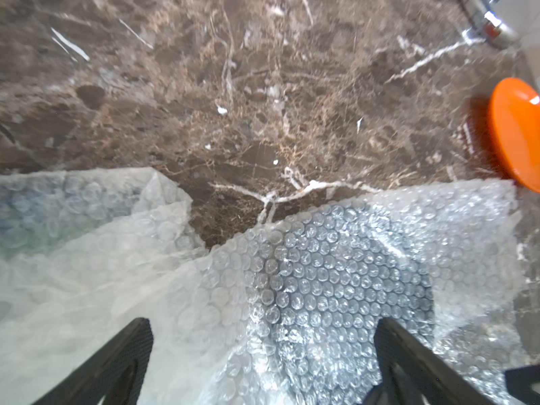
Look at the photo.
Q1. At what distance from the camera does pixel <66, 54> appear?
A1. 143 millimeters

Q2. What's the depth to pixel <302, 137>?
A2. 201 millimeters

Q3. If you stretched a string from pixel <471, 166> straight to pixel <90, 363>, how long would it be?
A3. 384 millimeters

Q4. From where the camera is, is pixel <396, 88> the more distant one compared to pixel <90, 363>? Write 1 for yes and 0 for no.
A4. 1

Q5. Which is closest to the camera between pixel <265, 280> and pixel <471, 166>?
A5. pixel <265, 280>

